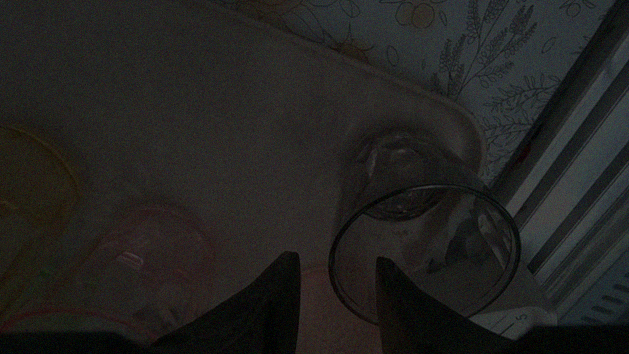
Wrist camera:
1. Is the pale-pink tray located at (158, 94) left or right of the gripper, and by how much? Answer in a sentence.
That's 8.8 centimetres to the left.
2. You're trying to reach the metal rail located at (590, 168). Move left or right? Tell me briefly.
Going by the photo, right.
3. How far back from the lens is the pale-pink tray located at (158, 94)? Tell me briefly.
20.0 centimetres, roughly.
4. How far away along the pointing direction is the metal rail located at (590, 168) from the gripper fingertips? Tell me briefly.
Close to 8.5 centimetres.
